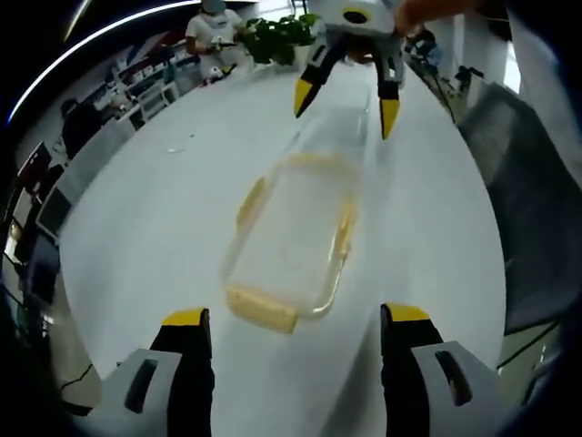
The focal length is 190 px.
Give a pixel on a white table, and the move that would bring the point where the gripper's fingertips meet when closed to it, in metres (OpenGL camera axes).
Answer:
(164, 218), offset (-0.186, 0.051, -0.107)

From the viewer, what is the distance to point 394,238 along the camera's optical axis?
17.5cm

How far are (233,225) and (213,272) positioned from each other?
58mm

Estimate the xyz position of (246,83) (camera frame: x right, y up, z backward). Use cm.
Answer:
(-18.9, 52.6, -59.5)

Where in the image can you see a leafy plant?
(277, 37)

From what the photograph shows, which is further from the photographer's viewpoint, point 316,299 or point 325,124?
point 325,124

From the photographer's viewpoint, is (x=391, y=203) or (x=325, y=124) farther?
(x=325, y=124)

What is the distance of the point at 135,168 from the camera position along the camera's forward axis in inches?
13.87

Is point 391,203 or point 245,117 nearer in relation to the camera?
point 391,203

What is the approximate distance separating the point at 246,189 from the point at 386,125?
18.7 centimetres

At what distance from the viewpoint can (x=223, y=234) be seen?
20.2 centimetres

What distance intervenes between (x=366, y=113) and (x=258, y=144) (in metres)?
0.226

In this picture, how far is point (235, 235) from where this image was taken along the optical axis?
19.9cm

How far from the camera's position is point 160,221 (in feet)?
0.751

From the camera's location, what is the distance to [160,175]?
30.0cm

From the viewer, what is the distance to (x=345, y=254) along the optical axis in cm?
17.1

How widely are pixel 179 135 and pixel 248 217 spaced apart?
0.374 m

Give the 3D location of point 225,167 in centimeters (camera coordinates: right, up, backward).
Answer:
(-10.7, 7.8, -27.2)

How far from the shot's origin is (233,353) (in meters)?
0.131

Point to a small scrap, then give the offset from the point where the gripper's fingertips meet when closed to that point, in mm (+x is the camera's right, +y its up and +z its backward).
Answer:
[176, 147], offset (-265, 211, -229)
